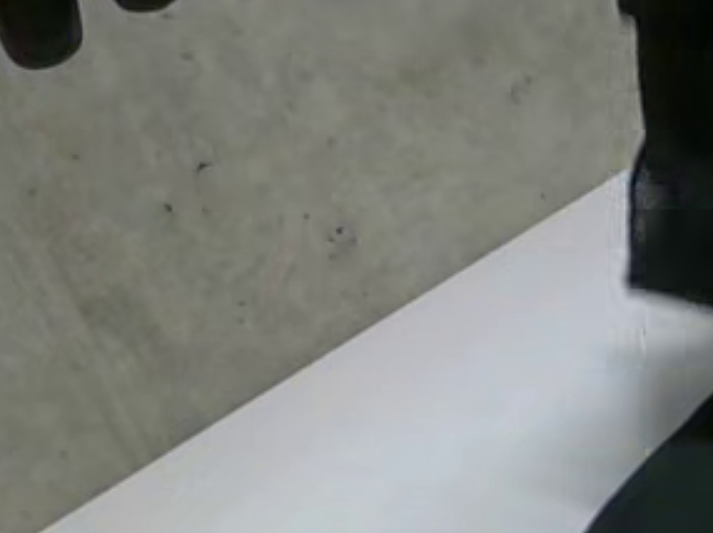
Measured from the camera, the closer of pixel <103, 434> and pixel <699, 379> is pixel <699, 379>.
The z-distance from the camera to pixel <402, 419> is 535 millimetres.
Judging by eye, pixel <372, 342> is 719 millimetres from the camera.
Between pixel <215, 105> and pixel <180, 486>, the one lying at greater depth is pixel <215, 105>.
Looking through the camera, pixel <300, 521> is about 463 millimetres away.
Between pixel <180, 486> and pixel <372, 342>, the distance is 188 millimetres.
Measured point to point, pixel <402, 419> and pixel <300, 521> are 97 millimetres apart.
